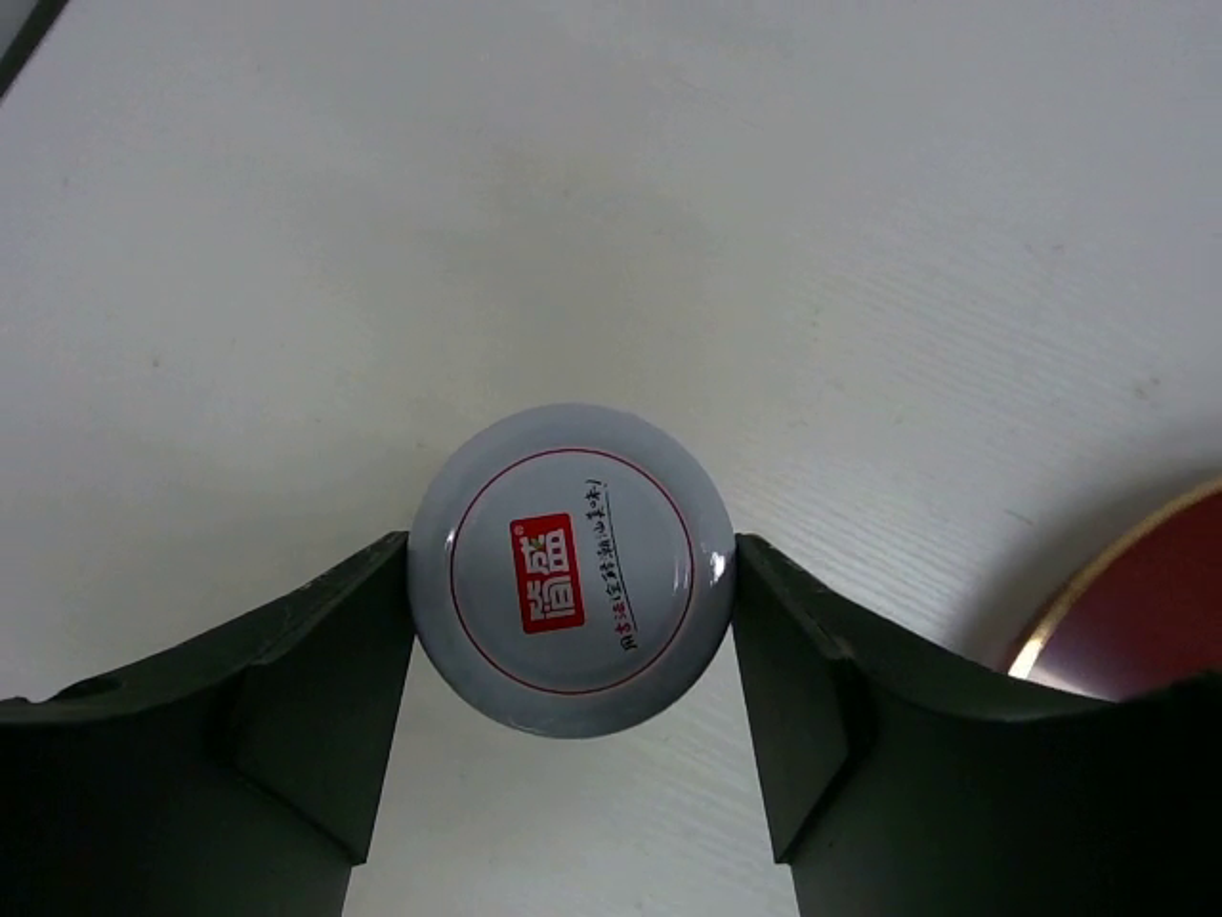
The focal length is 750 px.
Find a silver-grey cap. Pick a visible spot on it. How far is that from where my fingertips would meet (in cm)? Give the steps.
Where the fingertips would meet: at (573, 552), depth ≈ 14.9 cm
Silver-grey cap: at (569, 549), depth ≈ 13.6 cm
Forward = object depth - fingertip depth = 13.6 - 14.9 = -1.3 cm
Right of the fingertips ≈ 0.0 cm
Down from the fingertips ≈ -0.2 cm
Distance = √(forward² + right² + down²) = √((-1.3)² + 0.0² + (-0.2)²) = 1.3 cm
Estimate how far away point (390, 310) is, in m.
0.263
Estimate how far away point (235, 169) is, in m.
0.271
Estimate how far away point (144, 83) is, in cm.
27.6
